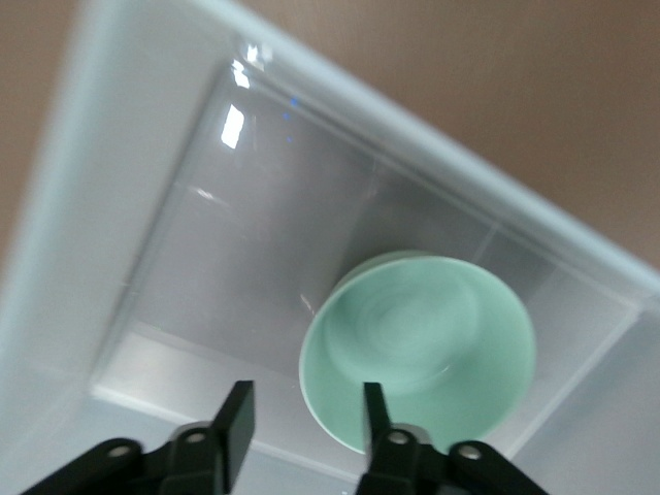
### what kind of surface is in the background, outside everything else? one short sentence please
it's a plain brown surface.

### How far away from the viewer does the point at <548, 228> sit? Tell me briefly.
0.233 m.

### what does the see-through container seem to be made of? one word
plastic

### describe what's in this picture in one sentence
a black two-fingered gripper is over a clear plastic bin with a mint-green cup or bowl inside it, on a brown surface.

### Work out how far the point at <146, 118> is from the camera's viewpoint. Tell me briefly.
The camera is 0.198 m from the point at <146, 118>.

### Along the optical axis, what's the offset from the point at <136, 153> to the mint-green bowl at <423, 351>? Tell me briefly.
By about 0.045 m.

